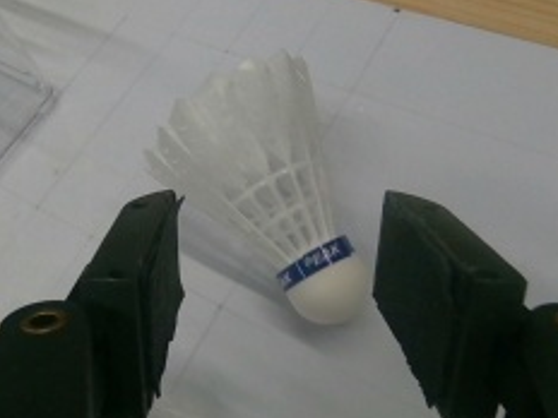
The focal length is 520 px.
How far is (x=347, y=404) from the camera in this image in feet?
0.528

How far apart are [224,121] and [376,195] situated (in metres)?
0.069

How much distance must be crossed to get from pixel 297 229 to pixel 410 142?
7.1 centimetres

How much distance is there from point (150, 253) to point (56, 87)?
0.614 ft

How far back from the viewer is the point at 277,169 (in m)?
0.155

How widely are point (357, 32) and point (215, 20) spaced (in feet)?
0.217

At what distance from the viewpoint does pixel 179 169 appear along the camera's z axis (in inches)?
6.36

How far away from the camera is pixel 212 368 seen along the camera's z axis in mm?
170

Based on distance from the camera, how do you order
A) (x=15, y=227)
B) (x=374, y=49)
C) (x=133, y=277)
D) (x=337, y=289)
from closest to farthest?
(x=133, y=277) → (x=337, y=289) → (x=15, y=227) → (x=374, y=49)

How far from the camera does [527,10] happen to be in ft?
0.823

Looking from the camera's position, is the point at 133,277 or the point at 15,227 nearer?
the point at 133,277

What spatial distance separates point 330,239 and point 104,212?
95 millimetres

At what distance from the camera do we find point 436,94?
21.2 centimetres

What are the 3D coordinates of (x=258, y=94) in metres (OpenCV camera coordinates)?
(-0.006, -0.033, 0.153)

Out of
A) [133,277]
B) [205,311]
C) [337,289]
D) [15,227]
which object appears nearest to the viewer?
[133,277]

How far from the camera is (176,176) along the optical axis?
163 millimetres

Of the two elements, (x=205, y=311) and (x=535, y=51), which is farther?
(x=535, y=51)

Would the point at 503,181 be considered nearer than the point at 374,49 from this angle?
Yes

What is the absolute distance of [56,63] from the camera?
24.4 cm

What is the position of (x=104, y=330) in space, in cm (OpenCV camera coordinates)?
(-2.5, 1.7, 7.2)

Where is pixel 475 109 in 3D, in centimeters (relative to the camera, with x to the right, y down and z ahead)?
(7.4, -3.8, 20.7)

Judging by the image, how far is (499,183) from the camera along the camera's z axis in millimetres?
191

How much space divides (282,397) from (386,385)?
0.105 feet
